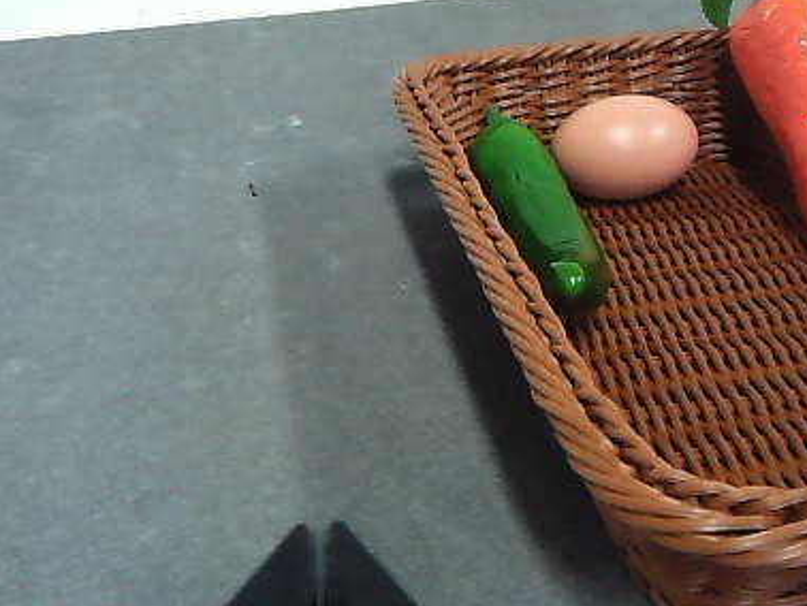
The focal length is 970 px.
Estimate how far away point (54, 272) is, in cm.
42.4
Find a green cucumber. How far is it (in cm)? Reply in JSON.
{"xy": [541, 208], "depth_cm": 35.9}
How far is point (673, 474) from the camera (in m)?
0.205
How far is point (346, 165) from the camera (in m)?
0.497
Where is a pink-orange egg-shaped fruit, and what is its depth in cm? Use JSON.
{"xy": [624, 148], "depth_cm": 39.5}
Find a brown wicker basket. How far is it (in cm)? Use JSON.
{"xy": [733, 511], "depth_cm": 19.9}
